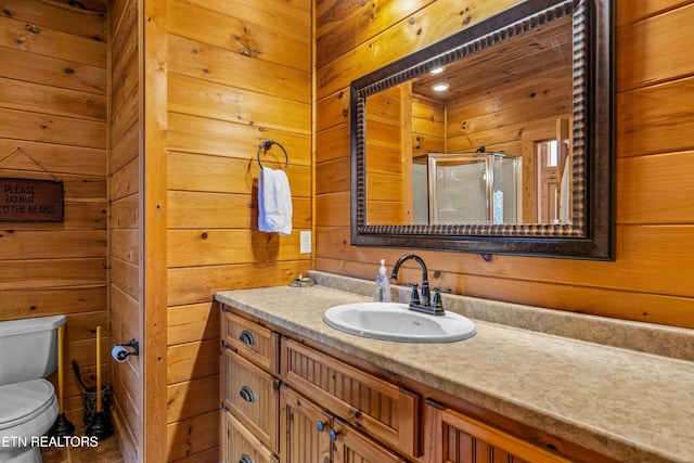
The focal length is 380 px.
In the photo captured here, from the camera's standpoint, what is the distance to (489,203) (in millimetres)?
1279

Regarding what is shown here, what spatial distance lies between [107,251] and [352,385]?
1993mm

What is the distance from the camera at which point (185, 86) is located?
167cm

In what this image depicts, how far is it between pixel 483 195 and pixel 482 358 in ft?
2.01

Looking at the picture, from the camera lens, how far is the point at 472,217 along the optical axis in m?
1.33

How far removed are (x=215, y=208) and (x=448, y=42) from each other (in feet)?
3.85

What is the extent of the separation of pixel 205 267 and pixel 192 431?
72 centimetres

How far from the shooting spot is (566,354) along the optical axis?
912 millimetres

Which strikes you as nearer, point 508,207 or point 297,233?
point 508,207

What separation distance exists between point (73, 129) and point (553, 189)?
8.17 ft

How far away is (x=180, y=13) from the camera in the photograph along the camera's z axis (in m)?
1.66

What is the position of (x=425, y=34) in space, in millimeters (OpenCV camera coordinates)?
(304, -763, 1487)

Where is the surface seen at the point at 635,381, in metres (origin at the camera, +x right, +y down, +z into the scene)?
(0.56, 0.29, 0.75)

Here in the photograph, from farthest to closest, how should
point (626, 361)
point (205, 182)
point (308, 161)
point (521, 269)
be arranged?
1. point (308, 161)
2. point (205, 182)
3. point (521, 269)
4. point (626, 361)

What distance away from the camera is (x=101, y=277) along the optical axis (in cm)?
231

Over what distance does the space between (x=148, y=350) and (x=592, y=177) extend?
168 centimetres

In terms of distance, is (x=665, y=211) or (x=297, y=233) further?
(x=297, y=233)

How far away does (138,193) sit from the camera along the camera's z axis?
162cm

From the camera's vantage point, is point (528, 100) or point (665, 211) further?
point (528, 100)

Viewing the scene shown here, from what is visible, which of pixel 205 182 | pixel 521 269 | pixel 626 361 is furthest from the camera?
pixel 205 182

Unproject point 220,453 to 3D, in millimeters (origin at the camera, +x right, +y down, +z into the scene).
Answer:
(-557, 980, 1696)

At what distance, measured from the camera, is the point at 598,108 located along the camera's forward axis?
39.5 inches

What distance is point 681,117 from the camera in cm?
90
